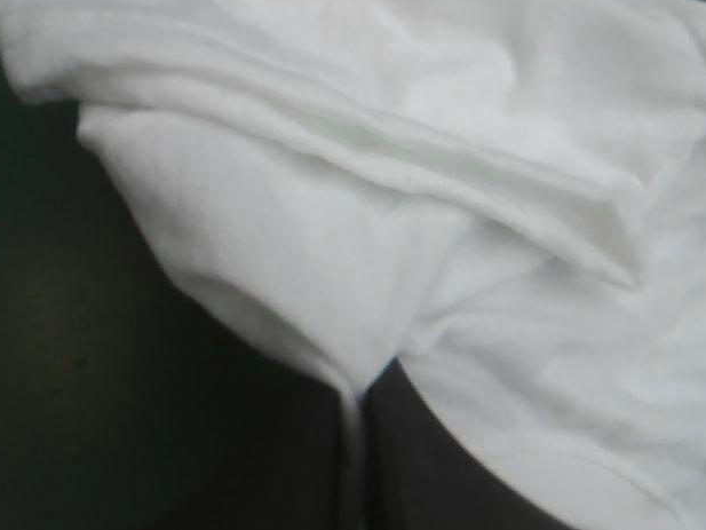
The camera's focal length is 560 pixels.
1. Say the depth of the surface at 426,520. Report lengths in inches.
2.5 inches
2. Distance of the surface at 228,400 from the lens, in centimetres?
18.7 centimetres
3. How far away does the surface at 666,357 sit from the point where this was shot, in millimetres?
196 millimetres
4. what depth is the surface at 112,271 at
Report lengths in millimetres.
176 millimetres
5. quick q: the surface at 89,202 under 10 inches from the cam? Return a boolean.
true
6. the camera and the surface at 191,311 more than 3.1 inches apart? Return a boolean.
true
